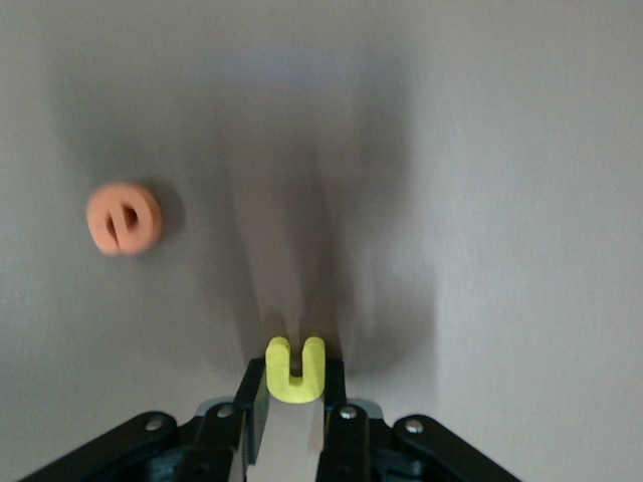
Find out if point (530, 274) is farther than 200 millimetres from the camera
nope

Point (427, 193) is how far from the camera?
roughly 144 millimetres

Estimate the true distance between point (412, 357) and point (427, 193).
roughly 65 millimetres

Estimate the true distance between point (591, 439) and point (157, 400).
roughly 181 millimetres

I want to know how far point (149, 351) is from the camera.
roughly 160 millimetres

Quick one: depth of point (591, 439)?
roughly 158 millimetres

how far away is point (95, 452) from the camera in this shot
roughly 99 millimetres

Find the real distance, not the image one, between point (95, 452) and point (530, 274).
roughly 152 millimetres

